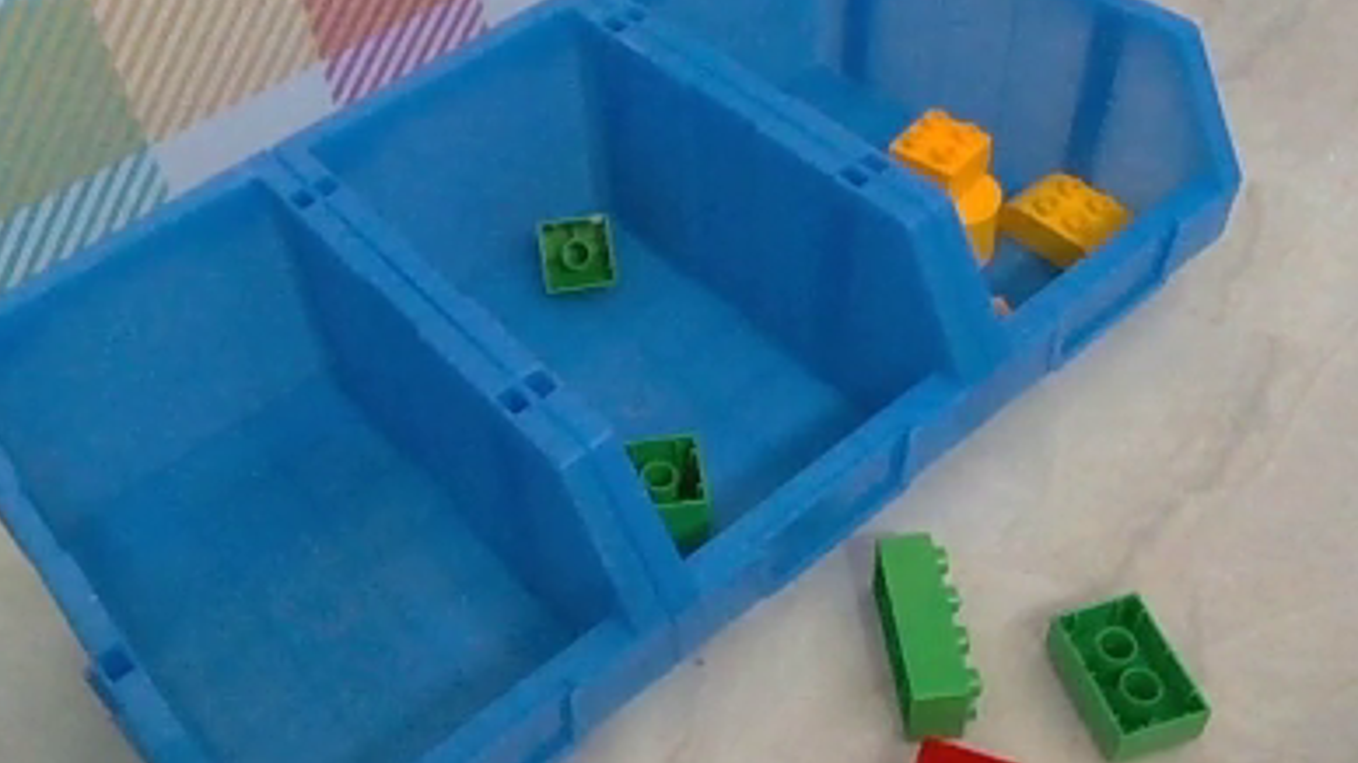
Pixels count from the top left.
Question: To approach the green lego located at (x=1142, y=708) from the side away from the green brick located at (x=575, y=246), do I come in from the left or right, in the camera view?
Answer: right

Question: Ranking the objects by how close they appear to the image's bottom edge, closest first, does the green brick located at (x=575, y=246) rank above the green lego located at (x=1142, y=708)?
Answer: no

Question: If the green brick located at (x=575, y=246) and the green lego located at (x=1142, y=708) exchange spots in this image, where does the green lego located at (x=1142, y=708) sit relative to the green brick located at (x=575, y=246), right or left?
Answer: left

